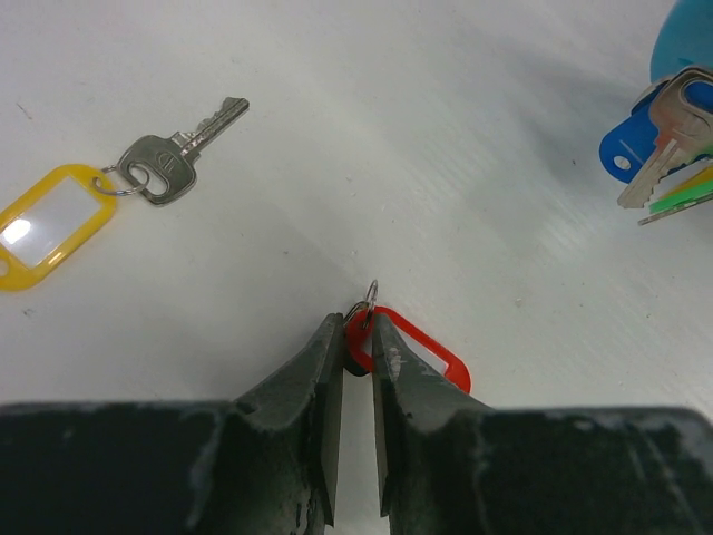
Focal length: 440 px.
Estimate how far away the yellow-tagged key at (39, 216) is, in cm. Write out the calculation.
Real size ≈ 2.3 cm
Edge pixels: (22, 196), (71, 253)
Apparent size = √((71 − 22)² + (253 − 196)²) = 75 px
Distance = focal length × real size / apparent size = 440 × 2.3 / 75 = 13.5 cm
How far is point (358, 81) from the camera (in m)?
0.177
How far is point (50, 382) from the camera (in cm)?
13.3
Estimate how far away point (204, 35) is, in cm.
16.9
